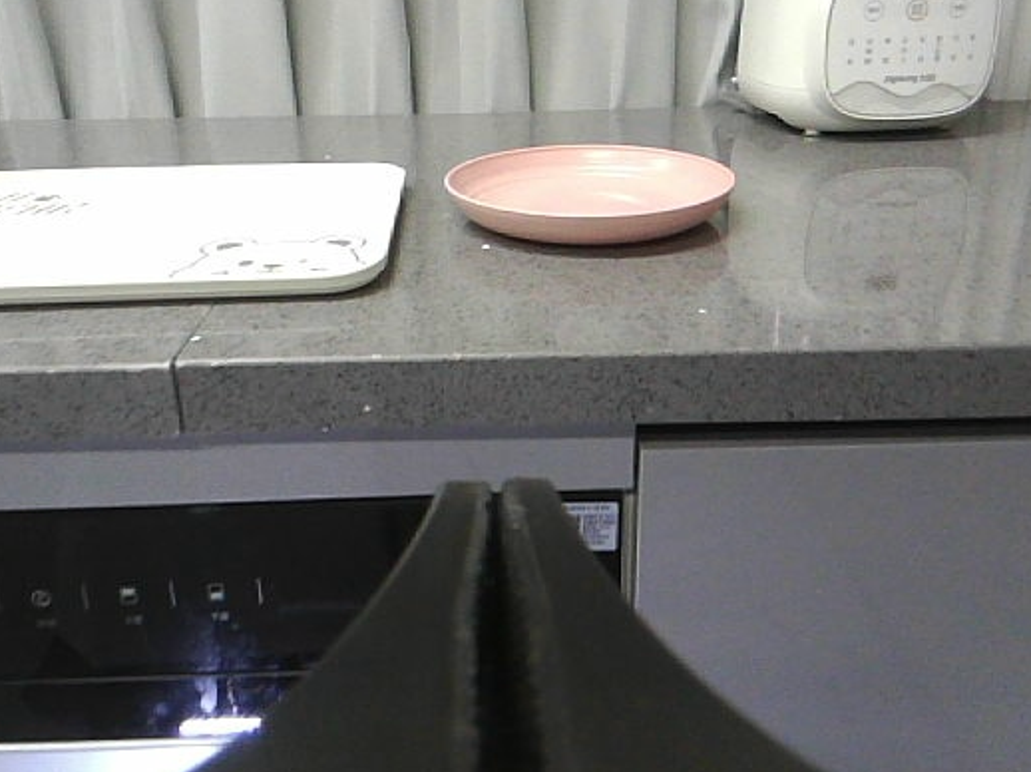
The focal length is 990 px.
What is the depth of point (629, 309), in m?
0.54
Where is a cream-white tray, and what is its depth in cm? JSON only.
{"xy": [22, 237], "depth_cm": 66.0}
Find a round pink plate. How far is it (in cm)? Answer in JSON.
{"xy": [544, 193], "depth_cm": 74.0}
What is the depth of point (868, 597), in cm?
54.5
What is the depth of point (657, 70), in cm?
106.6
